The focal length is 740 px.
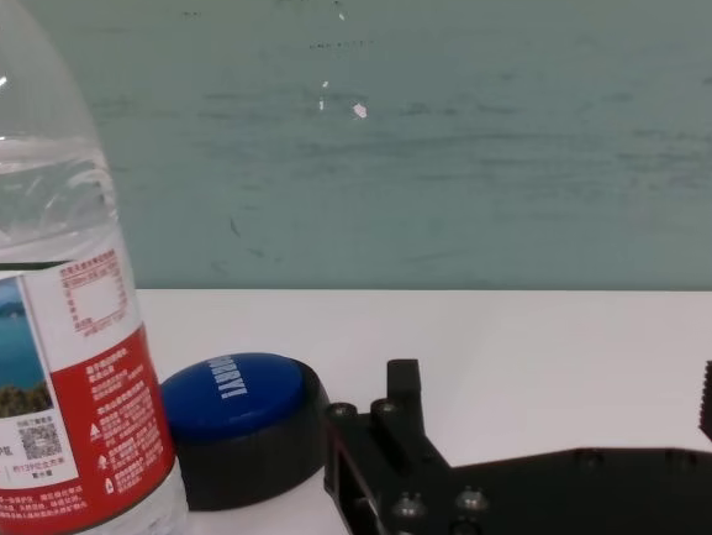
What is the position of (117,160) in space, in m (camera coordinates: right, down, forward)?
(-0.173, -0.078, 0.554)

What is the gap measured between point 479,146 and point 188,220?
0.729ft

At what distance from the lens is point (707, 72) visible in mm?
419

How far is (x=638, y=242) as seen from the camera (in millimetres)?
464

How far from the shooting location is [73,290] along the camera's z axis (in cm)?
22.4

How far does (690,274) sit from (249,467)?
0.307 metres

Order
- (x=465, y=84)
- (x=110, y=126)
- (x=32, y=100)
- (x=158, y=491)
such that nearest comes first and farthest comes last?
1. (x=32, y=100)
2. (x=158, y=491)
3. (x=465, y=84)
4. (x=110, y=126)

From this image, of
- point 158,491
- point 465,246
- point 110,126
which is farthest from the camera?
point 110,126

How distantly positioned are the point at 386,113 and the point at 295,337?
15.5 cm

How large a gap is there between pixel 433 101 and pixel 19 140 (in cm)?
30.2

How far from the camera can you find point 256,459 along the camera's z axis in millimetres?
301

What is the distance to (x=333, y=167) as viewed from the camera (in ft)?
1.660

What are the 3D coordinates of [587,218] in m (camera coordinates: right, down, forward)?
(0.146, -0.031, 0.468)

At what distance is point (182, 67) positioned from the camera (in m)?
0.514

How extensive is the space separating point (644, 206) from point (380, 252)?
0.174 meters

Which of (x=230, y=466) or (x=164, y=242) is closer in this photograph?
(x=230, y=466)

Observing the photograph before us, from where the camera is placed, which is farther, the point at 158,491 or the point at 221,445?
the point at 221,445

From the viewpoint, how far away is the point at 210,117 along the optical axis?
1.707ft

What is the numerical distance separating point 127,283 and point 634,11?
0.325 m

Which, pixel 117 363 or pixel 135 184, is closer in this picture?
pixel 117 363

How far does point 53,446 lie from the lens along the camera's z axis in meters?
0.229

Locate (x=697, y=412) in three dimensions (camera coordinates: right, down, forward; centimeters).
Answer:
(15.4, 6.5, 33.4)

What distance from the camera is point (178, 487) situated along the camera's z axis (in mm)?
275
